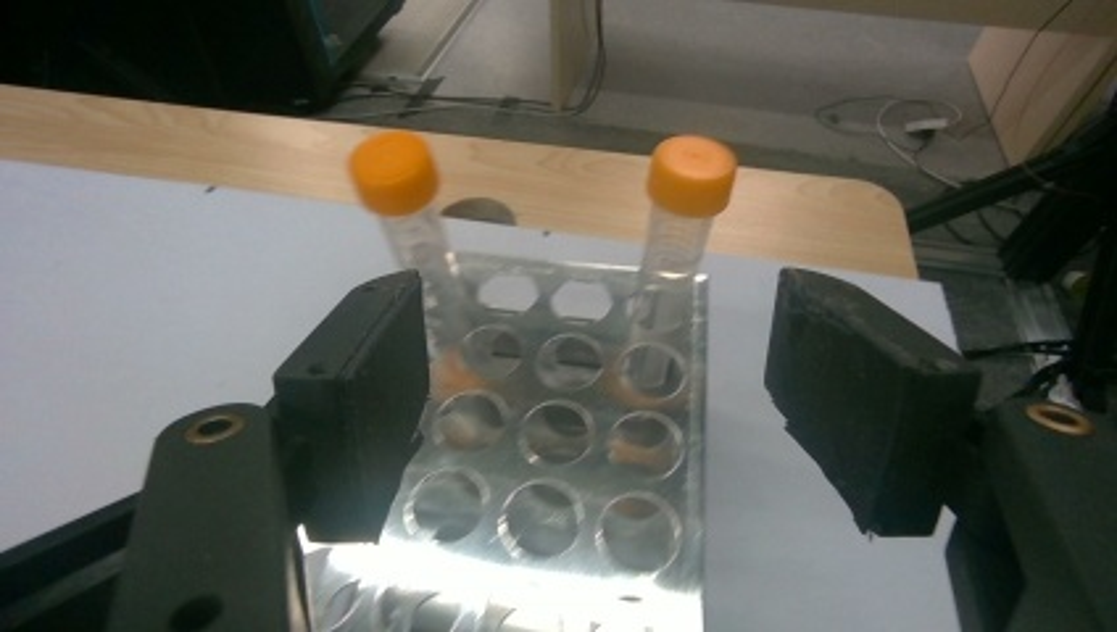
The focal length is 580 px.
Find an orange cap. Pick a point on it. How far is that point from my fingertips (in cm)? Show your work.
Where the fingertips would meet: pixel (603, 349), depth ≈ 11.2 cm
Orange cap: pixel (691, 175), depth ≈ 13.6 cm
Forward = object depth − fingertip depth = 13.6 − 11.2 = 2.4 cm
Right of the fingertips ≈ 2.3 cm
Down from the fingertips ≈ -4.0 cm
Straight-line distance = √(forward² + right² + down²) = √(2.4² + 2.3² + (-4.0)²) = 5.2 cm
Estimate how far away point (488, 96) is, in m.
1.648
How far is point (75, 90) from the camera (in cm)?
128.3
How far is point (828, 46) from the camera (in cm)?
183.2
